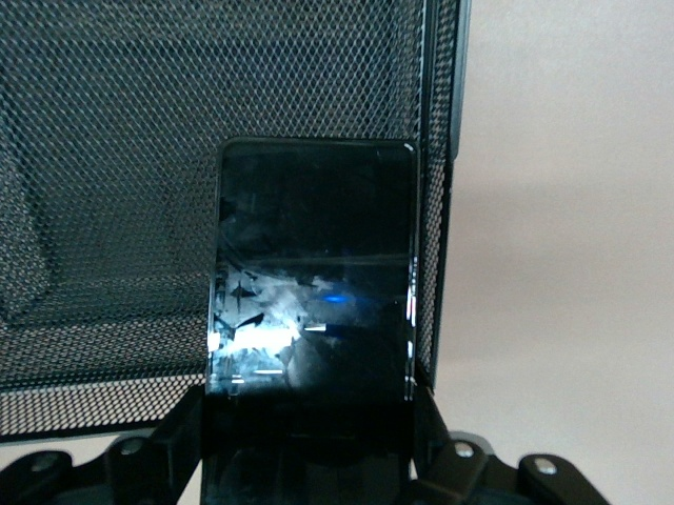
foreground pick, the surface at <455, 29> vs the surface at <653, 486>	The surface at <455, 29>.
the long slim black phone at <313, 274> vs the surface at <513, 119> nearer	The long slim black phone at <313, 274>.
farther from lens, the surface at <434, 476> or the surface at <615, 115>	The surface at <615, 115>.
